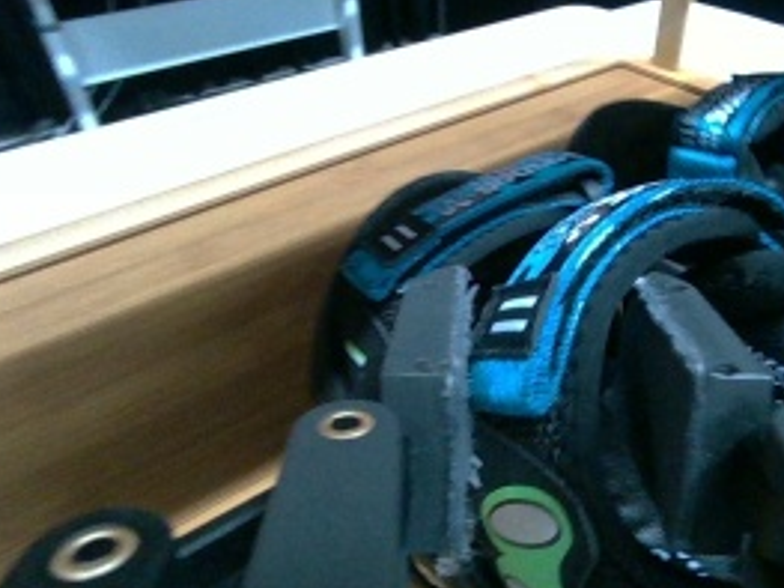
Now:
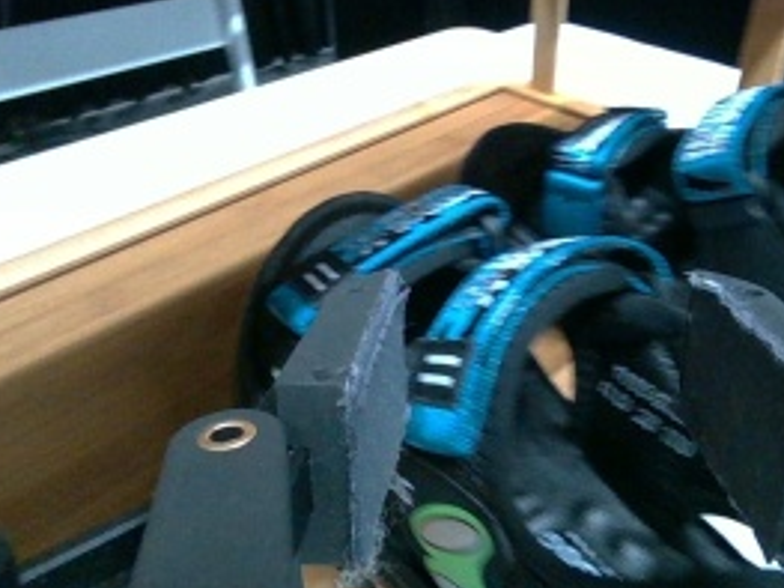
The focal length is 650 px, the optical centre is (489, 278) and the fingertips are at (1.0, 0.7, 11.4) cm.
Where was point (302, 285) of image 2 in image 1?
[379, 246]
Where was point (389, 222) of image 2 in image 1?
[478, 184]
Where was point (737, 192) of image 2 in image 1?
out of view
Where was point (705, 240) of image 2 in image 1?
out of view
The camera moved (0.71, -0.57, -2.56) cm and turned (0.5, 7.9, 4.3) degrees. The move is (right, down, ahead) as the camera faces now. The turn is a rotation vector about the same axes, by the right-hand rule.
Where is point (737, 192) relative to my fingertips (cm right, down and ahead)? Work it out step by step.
Match in image 1: out of view, so can't triangulate
Estimated depth: about 17.3 cm
Right of the camera = (x - centre x) * depth / focal length = (737 - 489) * 17.3 / 650 = 6.6 cm
Down from the camera = (y - centre y) * depth / focal length = (192 - 278) * 17.3 / 650 = -2.3 cm
Offset = (right, down, depth) - fingertips = (6.6, -2.3, 17.3) - (1.0, 0.7, 11.4) = (5.6, -3.0, 5.9) cm
Between the fingers? no
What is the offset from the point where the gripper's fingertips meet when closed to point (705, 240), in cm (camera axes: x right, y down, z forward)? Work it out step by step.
Match in image 1: out of view, so can't triangulate
Estimated depth: about 18.3 cm
Right of the camera = (x - centre x) * depth / focal length = (705 - 489) * 18.3 / 650 = 6.1 cm
Down from the camera = (y - centre y) * depth / focal length = (240 - 278) * 18.3 / 650 = -1.1 cm
Offset = (right, down, depth) - fingertips = (6.1, -1.1, 18.3) - (1.0, 0.7, 11.4) = (5.1, -1.8, 6.9) cm
Between the fingers? no
